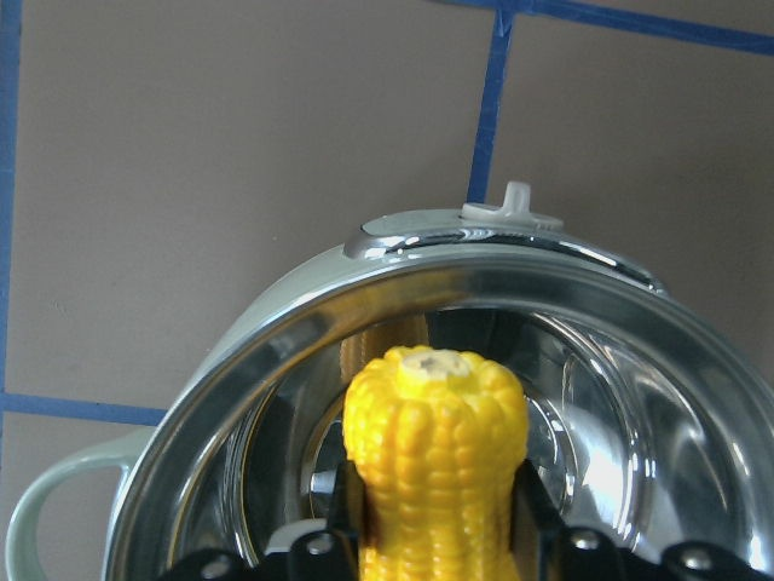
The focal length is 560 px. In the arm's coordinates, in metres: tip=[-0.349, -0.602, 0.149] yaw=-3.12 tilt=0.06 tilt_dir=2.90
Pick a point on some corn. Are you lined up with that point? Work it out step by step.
Corn: pixel (433, 418)
Going straight down, the gripper lands at: (433, 493)
Gap right in the image ~ -0.002 m
Gap up in the image ~ 0.029 m
Image right, in the arm's axes = (cos(yaw), sin(yaw)) = (cos(-3.12), sin(-3.12)) = (-1.000, -0.022)
Image up, in the arm's axes = (-sin(yaw), cos(yaw)) = (0.022, -1.000)
Move = gap right * image right + gap up * image up = -0.002 * (-1.000, -0.022) + 0.029 * (0.022, -1.000) = (0.003, -0.029) m
Goal = tip + move = (-0.349, -0.602) + (0.003, -0.029) = (-0.346, -0.631) m
Distance to move = sqrt(0.003**2 + (-0.029)**2) = 0.029 m
Lined up (within 0.02 m)? 0.029 >= 0.02, so no
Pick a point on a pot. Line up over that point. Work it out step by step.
Pot: pixel (651, 430)
Going straight down, the gripper lands at: (433, 493)
Gap right in the image ~ 0.103 m
Gap up in the image ~ -0.011 m, ignoring height (the point only appears above the landing spot because of the viewpoint)
Image right, in the arm's axes = (cos(yaw), sin(yaw)) = (cos(-3.12), sin(-3.12)) = (-1.000, -0.022)
Image up, in the arm's axes = (-sin(yaw), cos(yaw)) = (0.022, -1.000)
Move = gap right * image right + gap up * image up = 0.103 * (-1.000, -0.022) + (-0.011) * (0.022, -1.000) = (-0.103, 0.009) m
Goal = tip + move = (-0.349, -0.602) + (-0.103, 0.009) = (-0.452, -0.593) m
Distance to move = sqrt((-0.103)**2 + 0.009**2) = 0.103 m
Lined up before moving (within 0.02 m)? 0.103 >= 0.02, so no
